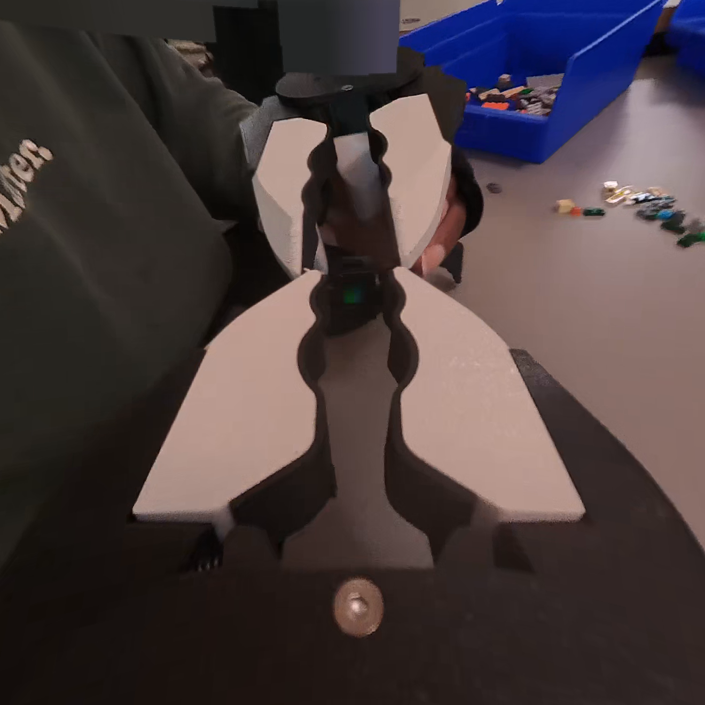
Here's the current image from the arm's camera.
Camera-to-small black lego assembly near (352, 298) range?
13.6 centimetres.
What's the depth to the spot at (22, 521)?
18.0 centimetres.
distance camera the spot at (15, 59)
20.3 centimetres.
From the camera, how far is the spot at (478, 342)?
9.7 centimetres.
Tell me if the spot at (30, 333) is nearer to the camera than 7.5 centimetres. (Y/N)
N.
